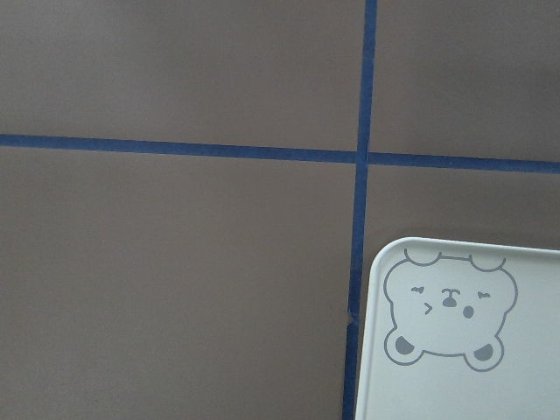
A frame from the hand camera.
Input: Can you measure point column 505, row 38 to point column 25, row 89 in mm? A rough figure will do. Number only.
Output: 400
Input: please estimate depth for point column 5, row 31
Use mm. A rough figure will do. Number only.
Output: 335
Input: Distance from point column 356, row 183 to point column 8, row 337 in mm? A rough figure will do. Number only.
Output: 323
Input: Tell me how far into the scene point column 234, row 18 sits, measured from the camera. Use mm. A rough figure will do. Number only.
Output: 335
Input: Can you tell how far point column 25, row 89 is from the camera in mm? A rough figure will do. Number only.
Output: 337
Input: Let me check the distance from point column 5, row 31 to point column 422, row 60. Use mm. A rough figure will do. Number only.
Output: 346
